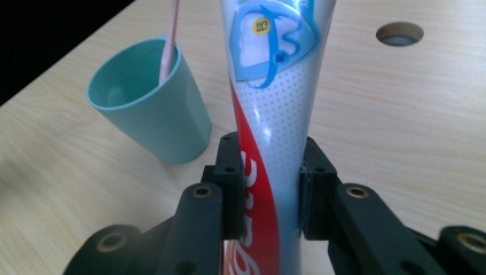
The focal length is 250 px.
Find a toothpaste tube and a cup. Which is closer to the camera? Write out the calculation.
Toothpaste tube: pixel (277, 29), depth ≈ 6.8 cm
Cup: pixel (157, 111), depth ≈ 19.5 cm
Compare the depths: 6.8 < 19.5
Answer: toothpaste tube
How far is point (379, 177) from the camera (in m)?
0.206
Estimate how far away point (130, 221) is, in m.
0.240
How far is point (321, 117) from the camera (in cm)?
25.6
